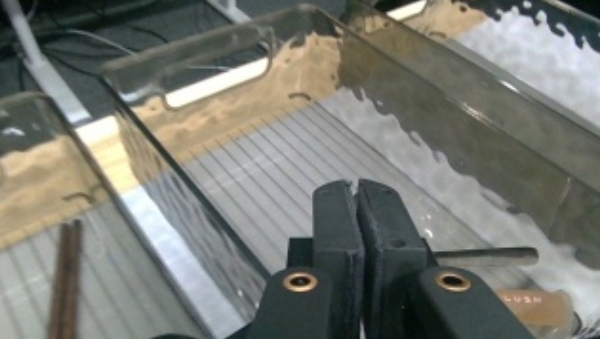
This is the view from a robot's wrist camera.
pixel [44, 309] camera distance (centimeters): 20.7
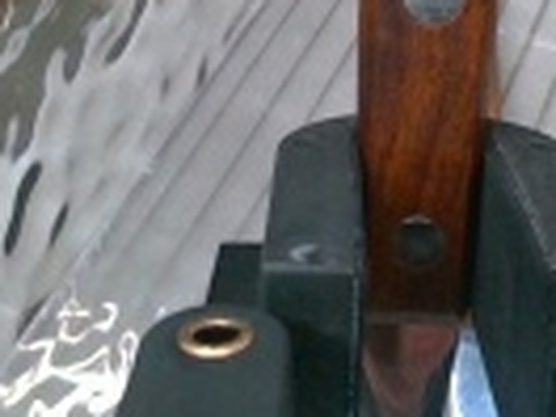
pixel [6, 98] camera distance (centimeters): 15.6
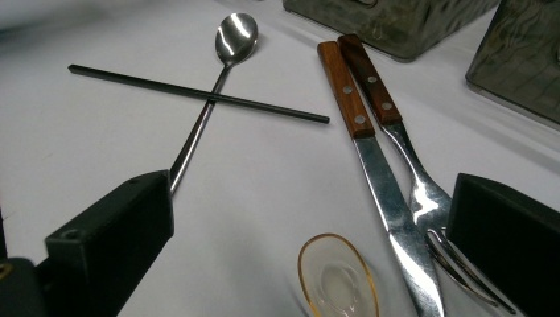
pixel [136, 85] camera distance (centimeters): 22.9
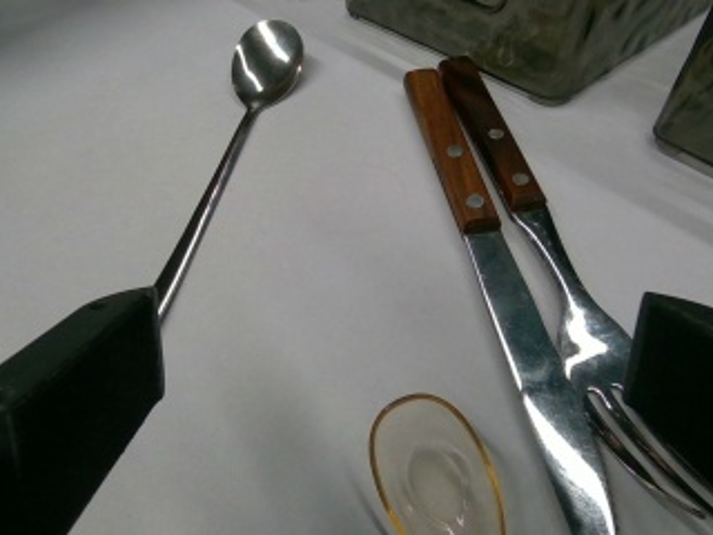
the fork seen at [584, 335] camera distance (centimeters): 13.9
